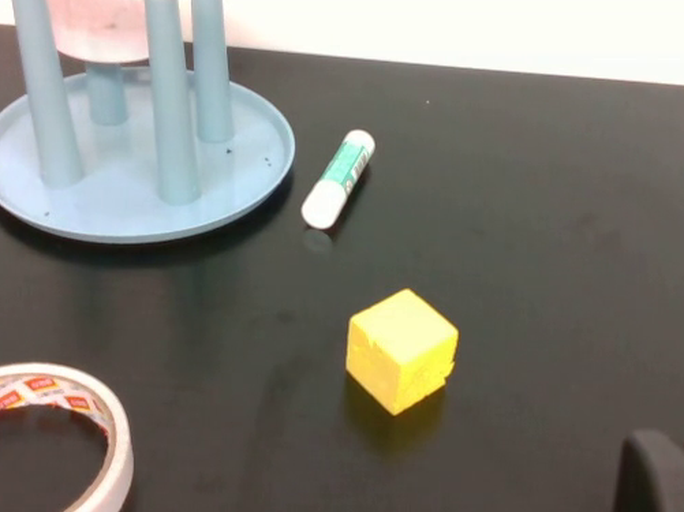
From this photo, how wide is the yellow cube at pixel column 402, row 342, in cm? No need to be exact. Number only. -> 5
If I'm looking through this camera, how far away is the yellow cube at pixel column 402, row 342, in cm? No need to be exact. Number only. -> 37
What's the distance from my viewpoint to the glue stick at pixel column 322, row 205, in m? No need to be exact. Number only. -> 0.48
